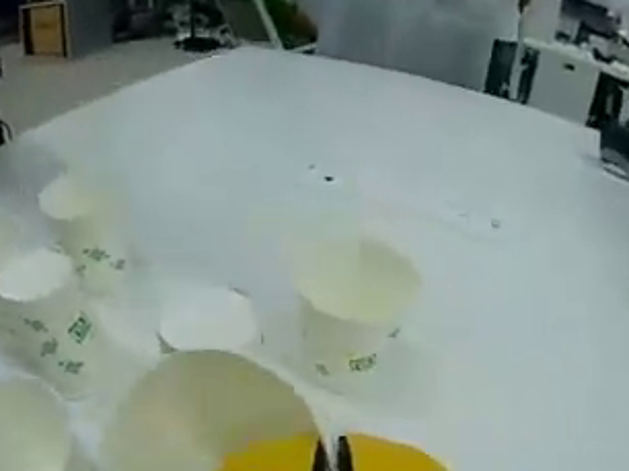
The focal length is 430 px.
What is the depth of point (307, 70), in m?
0.95
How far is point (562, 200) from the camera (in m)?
0.54
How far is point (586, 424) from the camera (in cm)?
25.2
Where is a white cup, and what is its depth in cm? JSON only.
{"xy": [356, 282], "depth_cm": 25.2}
